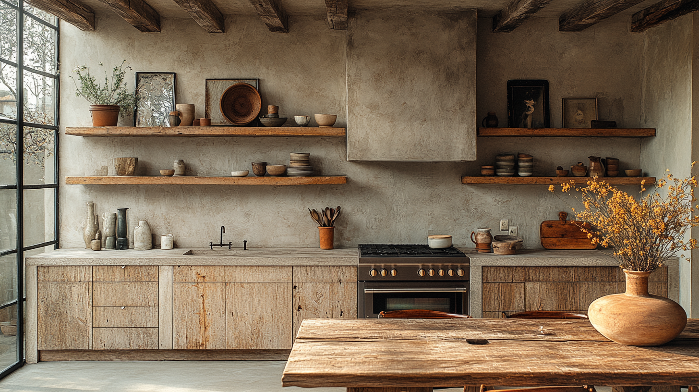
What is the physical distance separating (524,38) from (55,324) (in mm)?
4702

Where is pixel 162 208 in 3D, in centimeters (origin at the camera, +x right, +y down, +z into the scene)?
(-173, 11, 436)

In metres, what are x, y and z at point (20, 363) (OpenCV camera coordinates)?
(-2.60, 1.32, 3.72)

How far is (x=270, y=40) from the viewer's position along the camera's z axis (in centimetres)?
431

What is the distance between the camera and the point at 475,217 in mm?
4383

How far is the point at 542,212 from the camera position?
4.37 meters

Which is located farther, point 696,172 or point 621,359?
point 696,172

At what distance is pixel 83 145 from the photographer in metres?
4.34

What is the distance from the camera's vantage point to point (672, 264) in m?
3.77

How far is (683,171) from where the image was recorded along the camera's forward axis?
3748mm

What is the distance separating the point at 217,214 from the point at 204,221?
0.45 feet

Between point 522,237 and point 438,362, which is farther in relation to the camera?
point 522,237

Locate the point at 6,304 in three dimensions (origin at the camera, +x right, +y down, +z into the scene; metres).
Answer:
(-2.61, 0.83, 3.59)

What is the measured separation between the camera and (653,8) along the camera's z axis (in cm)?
395

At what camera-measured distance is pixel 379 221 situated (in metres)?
4.37

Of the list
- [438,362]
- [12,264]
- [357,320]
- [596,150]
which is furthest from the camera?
[596,150]

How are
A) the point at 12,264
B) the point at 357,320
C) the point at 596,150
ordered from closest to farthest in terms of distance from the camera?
1. the point at 357,320
2. the point at 12,264
3. the point at 596,150

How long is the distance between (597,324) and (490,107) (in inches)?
110

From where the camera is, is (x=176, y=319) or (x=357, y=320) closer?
(x=357, y=320)

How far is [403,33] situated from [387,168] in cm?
119

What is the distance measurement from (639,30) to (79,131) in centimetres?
500

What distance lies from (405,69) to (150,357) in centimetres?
318

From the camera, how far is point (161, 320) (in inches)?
149
